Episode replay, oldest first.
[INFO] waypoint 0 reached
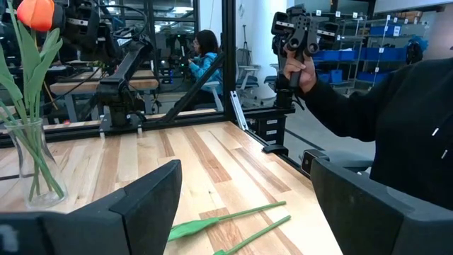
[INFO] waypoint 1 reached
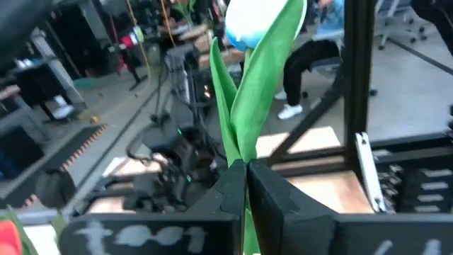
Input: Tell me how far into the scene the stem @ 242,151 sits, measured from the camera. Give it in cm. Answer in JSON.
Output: {"value_cm": 10.7}
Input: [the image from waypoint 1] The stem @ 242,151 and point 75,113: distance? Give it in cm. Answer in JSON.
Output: {"value_cm": 492.5}
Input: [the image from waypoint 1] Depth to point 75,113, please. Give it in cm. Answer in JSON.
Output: {"value_cm": 414.8}
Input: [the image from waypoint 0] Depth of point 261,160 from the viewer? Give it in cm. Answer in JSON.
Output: {"value_cm": 56.0}
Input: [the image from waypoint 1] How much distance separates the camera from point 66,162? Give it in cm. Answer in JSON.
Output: {"value_cm": 269.5}
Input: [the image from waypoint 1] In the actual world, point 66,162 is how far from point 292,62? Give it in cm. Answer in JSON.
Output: {"value_cm": 276.5}
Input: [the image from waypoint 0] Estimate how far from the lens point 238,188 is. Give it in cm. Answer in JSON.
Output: {"value_cm": 44.7}
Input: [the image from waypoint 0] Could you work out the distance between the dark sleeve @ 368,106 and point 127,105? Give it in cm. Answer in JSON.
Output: {"value_cm": 67.5}
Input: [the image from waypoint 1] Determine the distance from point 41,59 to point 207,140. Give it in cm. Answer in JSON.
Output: {"value_cm": 479.5}
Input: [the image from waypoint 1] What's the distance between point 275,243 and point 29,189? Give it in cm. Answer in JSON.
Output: {"value_cm": 314.8}
